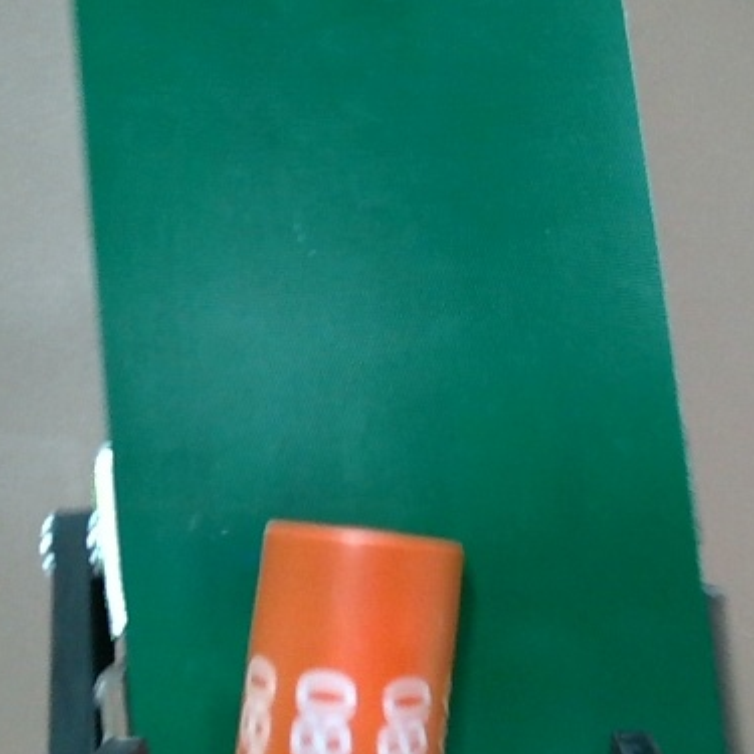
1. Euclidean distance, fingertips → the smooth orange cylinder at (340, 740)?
The gap is 1.0 cm.
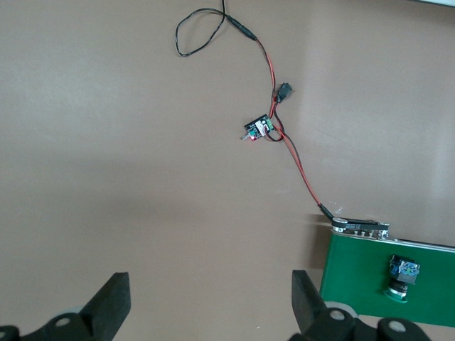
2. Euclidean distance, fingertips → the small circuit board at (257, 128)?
The gap is 41.2 cm.
